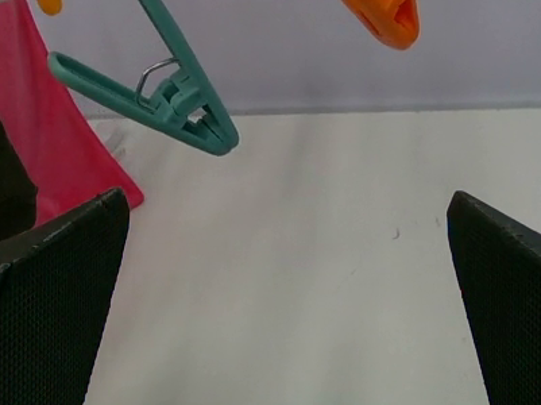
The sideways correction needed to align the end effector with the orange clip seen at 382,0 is 1.2 inches to the right.
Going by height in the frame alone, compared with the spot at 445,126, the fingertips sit lower.
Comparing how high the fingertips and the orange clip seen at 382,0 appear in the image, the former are lower.
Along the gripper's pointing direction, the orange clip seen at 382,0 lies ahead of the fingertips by 2.5 inches.
